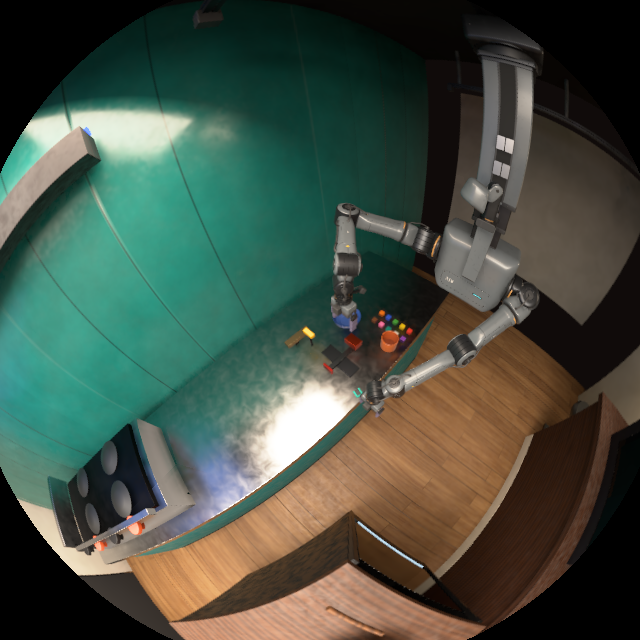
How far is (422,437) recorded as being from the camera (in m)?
1.516

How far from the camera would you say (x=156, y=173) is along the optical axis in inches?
18.95

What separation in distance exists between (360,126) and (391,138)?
0.387 m

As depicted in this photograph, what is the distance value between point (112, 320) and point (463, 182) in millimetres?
4474

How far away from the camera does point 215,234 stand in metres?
0.814

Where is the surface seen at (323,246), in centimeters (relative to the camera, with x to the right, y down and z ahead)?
(2.3, -48.2, 133.5)

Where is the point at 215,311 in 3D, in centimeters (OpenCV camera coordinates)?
(-55.4, -4.5, 103.1)

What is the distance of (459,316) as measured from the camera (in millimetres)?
2256

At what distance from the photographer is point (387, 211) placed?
1.599 meters

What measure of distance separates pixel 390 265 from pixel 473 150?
296.4 centimetres

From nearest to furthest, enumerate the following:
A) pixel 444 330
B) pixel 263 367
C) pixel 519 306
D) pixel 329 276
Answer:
pixel 519 306
pixel 263 367
pixel 329 276
pixel 444 330

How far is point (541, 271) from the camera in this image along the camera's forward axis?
6.981 feet

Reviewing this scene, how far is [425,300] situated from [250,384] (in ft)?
3.842

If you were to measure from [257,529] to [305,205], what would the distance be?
247.2 centimetres

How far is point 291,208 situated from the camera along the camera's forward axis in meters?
1.009

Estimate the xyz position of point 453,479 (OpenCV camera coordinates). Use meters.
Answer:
(1.149, 1.373, 1.200)

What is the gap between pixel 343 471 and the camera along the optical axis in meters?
1.445

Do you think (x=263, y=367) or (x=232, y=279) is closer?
(x=232, y=279)

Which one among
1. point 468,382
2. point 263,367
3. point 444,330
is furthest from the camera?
point 444,330

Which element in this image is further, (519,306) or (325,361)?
(325,361)

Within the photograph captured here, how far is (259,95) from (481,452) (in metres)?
2.888

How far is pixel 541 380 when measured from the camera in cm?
147.7

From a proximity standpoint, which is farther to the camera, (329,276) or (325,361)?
(329,276)
